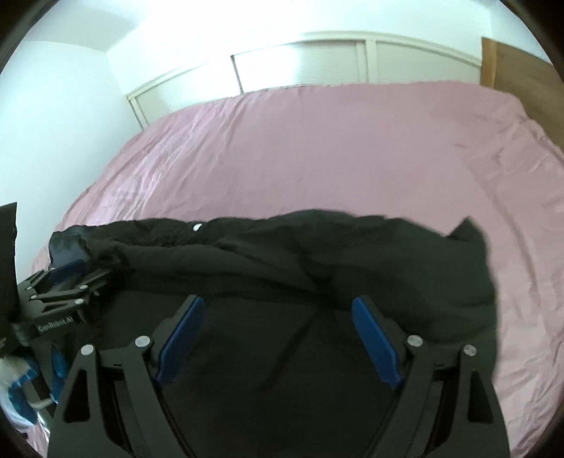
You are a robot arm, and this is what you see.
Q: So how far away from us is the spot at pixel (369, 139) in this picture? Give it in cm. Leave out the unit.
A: 43
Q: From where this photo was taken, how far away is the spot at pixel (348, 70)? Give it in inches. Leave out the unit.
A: 33
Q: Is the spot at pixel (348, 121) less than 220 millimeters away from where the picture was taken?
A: Nope
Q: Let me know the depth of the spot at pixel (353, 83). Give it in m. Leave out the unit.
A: 0.67
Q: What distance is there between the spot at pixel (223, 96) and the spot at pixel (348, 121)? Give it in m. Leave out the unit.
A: 0.92
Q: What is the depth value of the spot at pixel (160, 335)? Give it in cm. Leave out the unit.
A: 7
